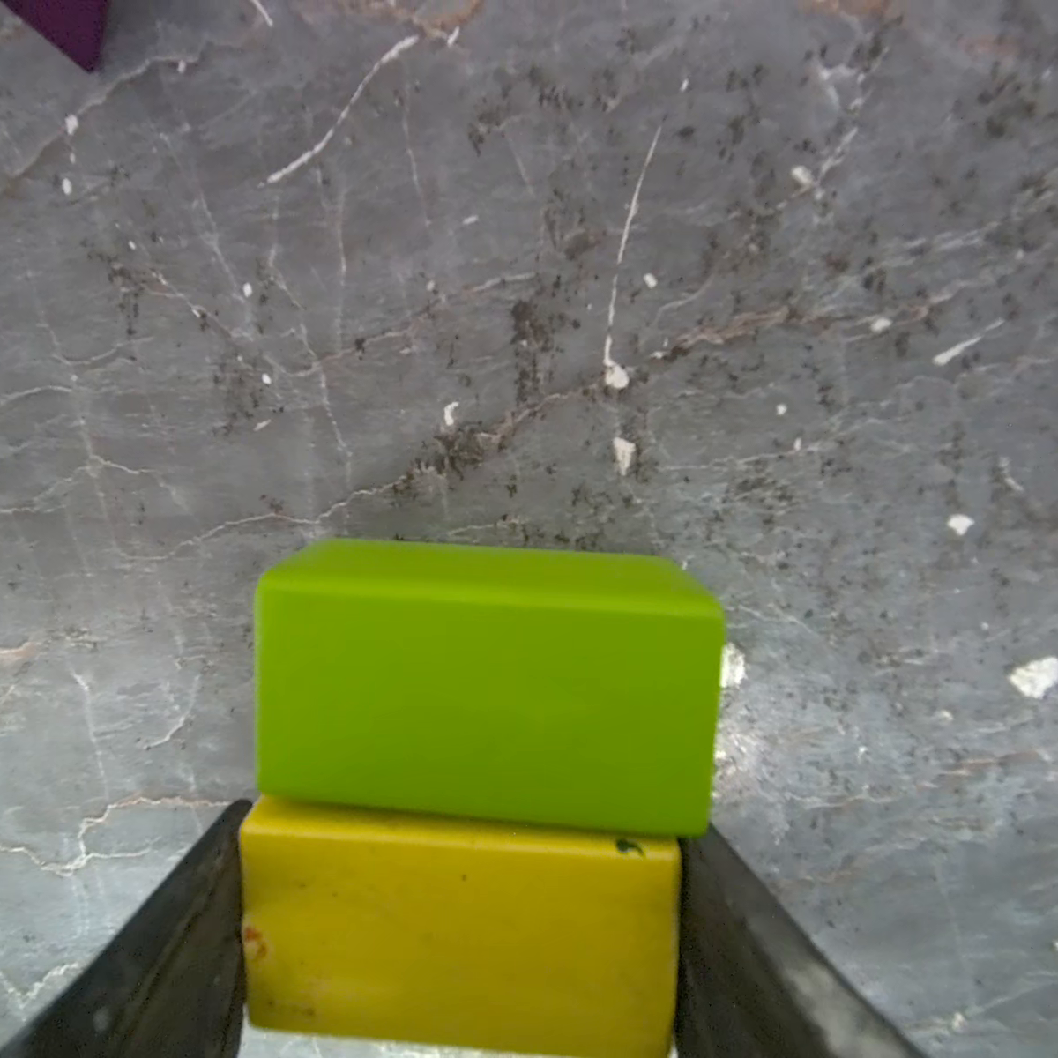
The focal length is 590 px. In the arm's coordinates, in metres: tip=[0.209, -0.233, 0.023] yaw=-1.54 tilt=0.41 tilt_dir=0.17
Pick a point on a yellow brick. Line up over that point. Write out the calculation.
Yellow brick: pixel (461, 924)
Going straight down, the gripper lands at: (457, 839)
Offset right in the image: about 0.002 m
Offset up in the image: about 0.002 m
Image right, in the arm's axes = (cos(yaw), sin(yaw)) = (cos(-1.54), sin(-1.54)) = (0.031, -1.000)
Image up, in the arm's axes = (-sin(yaw), cos(yaw)) = (1.000, 0.031)
Move = offset right * image right + offset up * image up = 0.002 * (0.031, -1.000) + 0.002 * (1.000, 0.031) = (0.002, -0.002) m
Target = tip + move = (0.209, -0.233) + (0.002, -0.002) = (0.211, -0.235) m
Distance to move = sqrt(0.002^2 + (-0.002)^2) = 0.003 m
Already lined up (within 0.02 m)? 0.003 < 0.02, so yes
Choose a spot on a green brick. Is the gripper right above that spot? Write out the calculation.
Green brick: pixel (488, 688)
Going straight down, the gripper lands at: (457, 839)
Offset right in the image: about 0.005 m
Offset up in the image: about 0.030 m
Image right, in the arm's axes = (cos(yaw), sin(yaw)) = (cos(-1.54), sin(-1.54)) = (0.031, -1.000)
Image up, in the arm's axes = (-sin(yaw), cos(yaw)) = (1.000, 0.031)
Move = offset right * image right + offset up * image up = 0.005 * (0.031, -1.000) + 0.030 * (1.000, 0.031) = (0.030, -0.004) m
Target = tip + move = (0.209, -0.233) + (0.030, -0.004) = (0.239, -0.237) m
Distance to move = sqrt(0.030^2 + (-0.004)^2) = 0.030 m
Lined up (within 0.02 m)? 0.030 >= 0.02, so no
